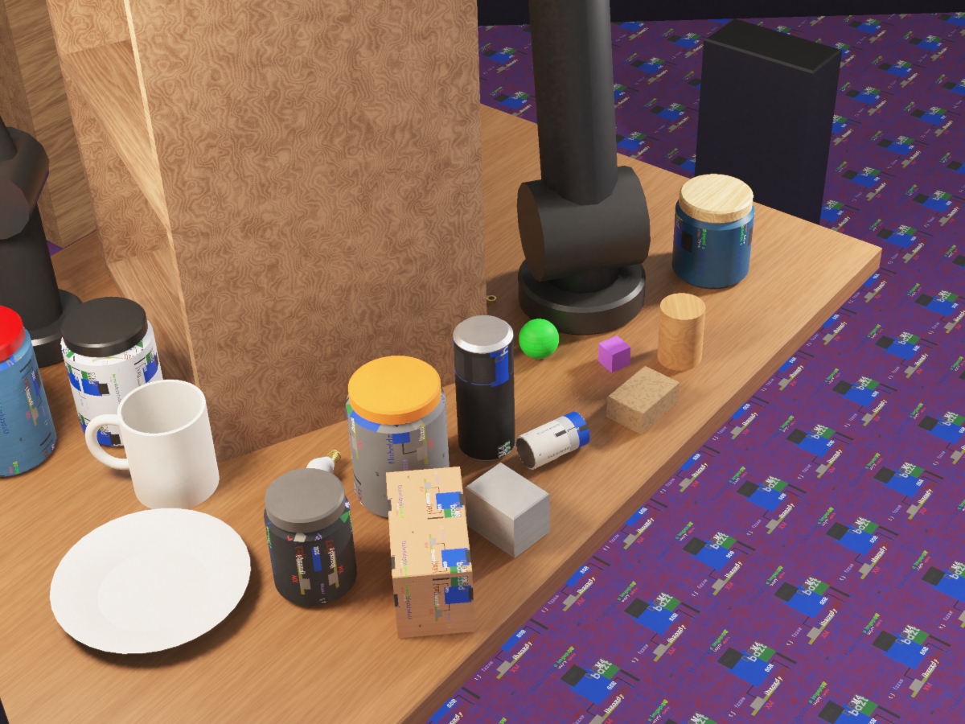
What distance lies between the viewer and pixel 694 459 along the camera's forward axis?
2700mm

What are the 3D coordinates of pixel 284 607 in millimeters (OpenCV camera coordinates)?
(-165, 204, 1263)

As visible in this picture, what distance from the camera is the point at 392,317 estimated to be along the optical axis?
140.6 cm

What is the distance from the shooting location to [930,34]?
396.7cm

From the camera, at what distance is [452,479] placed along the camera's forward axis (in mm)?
1276

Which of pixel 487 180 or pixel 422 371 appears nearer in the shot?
pixel 422 371

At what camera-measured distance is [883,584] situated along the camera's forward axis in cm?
245.2

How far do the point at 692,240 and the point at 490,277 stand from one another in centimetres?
22.1

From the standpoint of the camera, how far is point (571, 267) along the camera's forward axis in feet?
4.940

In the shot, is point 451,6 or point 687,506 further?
point 687,506

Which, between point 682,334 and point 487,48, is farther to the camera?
point 487,48

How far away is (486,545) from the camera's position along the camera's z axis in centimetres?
131.4

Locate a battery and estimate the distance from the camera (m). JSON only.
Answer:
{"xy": [552, 440], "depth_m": 1.376}

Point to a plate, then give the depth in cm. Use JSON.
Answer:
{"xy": [149, 581], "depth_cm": 128.6}

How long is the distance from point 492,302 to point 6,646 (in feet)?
1.991

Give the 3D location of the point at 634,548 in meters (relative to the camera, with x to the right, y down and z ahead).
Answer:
(0.254, 0.310, 2.532)

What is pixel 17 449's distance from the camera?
137.9cm

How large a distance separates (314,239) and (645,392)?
34.6 cm

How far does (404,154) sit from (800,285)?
0.506m
